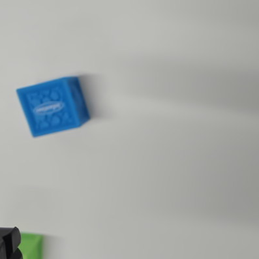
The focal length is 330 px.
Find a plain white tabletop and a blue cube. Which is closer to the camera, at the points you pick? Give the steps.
Plain white tabletop: pixel (206, 163), depth ≈ 41.5 cm
Blue cube: pixel (53, 105), depth ≈ 35.2 cm
Comparison: 35.2 < 41.5
Answer: blue cube
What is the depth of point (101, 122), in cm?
40.5
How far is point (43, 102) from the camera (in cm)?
35.1
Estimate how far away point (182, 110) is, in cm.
40.0
